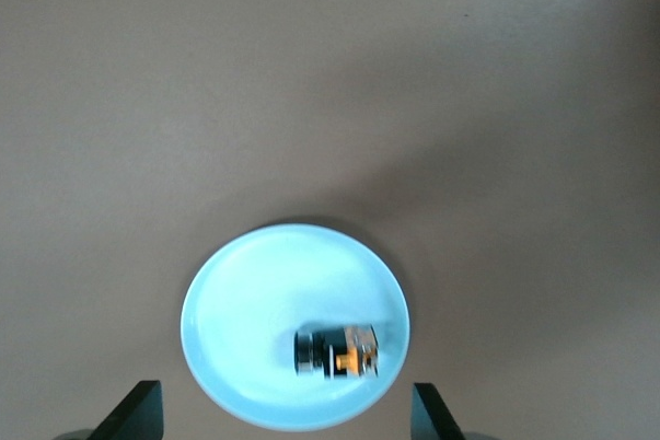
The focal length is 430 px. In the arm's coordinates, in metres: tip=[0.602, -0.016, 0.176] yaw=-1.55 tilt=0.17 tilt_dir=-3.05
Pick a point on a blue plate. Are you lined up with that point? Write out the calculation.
Blue plate: pixel (281, 279)
Going straight down, the gripper lands at: (297, 265)
Gap right in the picture ~ -0.012 m
Gap up in the picture ~ -0.013 m
Picture right, in the arm's axes = (cos(yaw), sin(yaw)) = (cos(-1.55), sin(-1.55)) = (0.021, -1.000)
Picture up, in the arm's axes = (-sin(yaw), cos(yaw)) = (1.000, 0.021)
Move = gap right * picture right + gap up * picture up = -0.012 * (0.021, -1.000) + (-0.013) * (1.000, 0.021) = (-0.013, 0.012) m
Target = tip + move = (0.602, -0.016) + (-0.013, 0.012) = (0.589, -0.004) m
Distance to move = sqrt((-0.013)**2 + 0.012**2) = 0.018 m
Lined up (within 0.02 m)? 0.018 < 0.02, so yes
